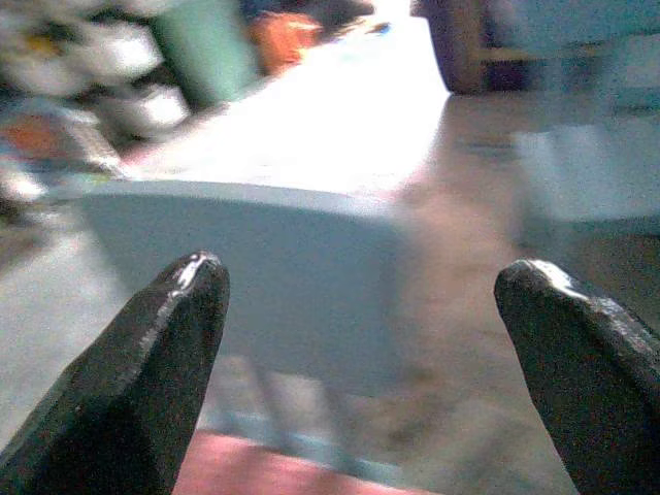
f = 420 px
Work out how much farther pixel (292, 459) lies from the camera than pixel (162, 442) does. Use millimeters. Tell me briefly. Looks like 377 mm.
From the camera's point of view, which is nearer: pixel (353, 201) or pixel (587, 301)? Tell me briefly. Looks like pixel (587, 301).
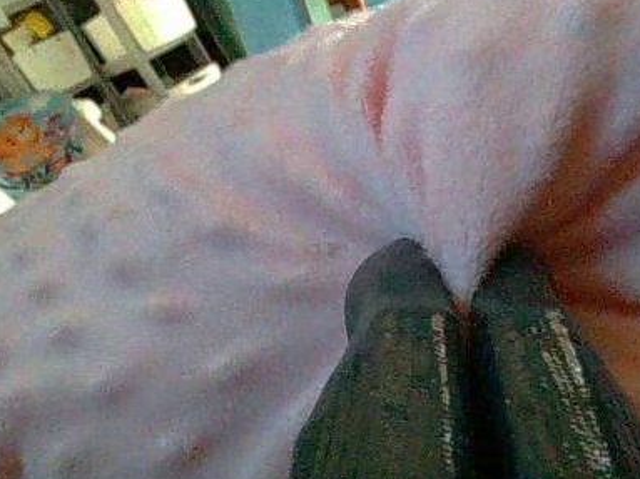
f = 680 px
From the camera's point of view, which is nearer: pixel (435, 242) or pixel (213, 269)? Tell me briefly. Looks like pixel (435, 242).
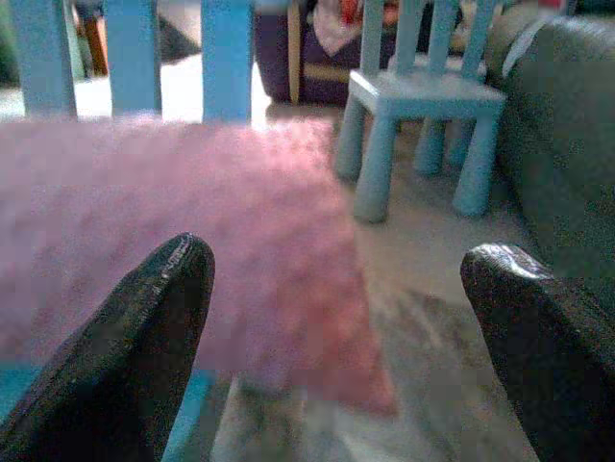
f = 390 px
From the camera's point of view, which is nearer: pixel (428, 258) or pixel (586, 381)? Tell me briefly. Looks like pixel (586, 381).
